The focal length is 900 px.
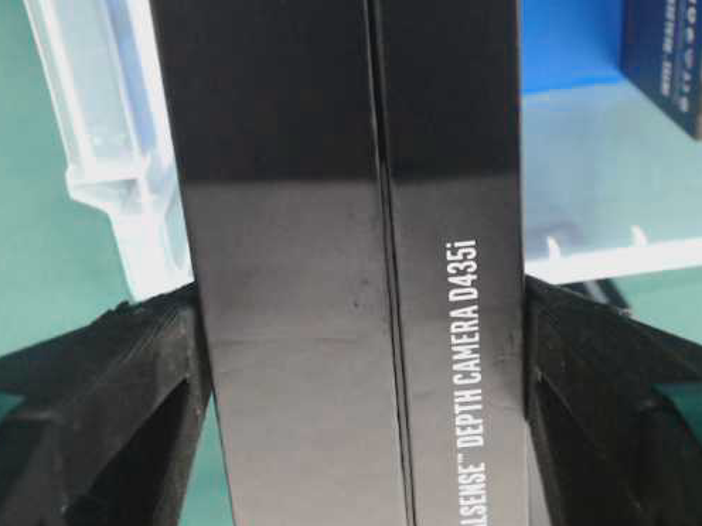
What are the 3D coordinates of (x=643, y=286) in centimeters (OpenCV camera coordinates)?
(16.6, 1.3, 51.1)

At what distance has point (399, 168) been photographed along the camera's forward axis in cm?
14.2

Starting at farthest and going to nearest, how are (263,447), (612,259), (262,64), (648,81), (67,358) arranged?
(648,81) > (612,259) > (263,447) > (262,64) > (67,358)

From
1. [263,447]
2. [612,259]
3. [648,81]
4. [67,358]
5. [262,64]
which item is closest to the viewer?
[67,358]

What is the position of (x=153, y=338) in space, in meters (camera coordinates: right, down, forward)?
(-0.028, 0.011, 0.126)

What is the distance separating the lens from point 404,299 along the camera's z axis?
0.490ft

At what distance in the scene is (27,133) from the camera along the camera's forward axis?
1.418 ft

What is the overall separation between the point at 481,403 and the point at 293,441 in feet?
0.109

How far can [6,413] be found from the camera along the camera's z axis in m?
0.096

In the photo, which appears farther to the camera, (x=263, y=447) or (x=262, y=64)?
(x=263, y=447)

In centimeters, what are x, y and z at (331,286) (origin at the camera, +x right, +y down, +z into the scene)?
(-0.3, 0.4, 14.8)

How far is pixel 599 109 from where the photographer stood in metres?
0.421

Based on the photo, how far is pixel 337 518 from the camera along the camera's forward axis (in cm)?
16.2

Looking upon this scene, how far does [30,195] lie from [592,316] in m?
0.372

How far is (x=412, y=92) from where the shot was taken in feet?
0.452

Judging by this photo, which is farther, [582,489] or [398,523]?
[398,523]

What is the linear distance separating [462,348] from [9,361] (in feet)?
0.239

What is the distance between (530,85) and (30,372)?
0.362 meters

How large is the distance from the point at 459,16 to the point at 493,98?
13mm

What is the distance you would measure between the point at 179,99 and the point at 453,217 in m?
0.047

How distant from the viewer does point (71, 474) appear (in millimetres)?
98

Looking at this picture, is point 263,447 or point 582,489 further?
point 263,447

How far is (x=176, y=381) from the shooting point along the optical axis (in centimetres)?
13.5
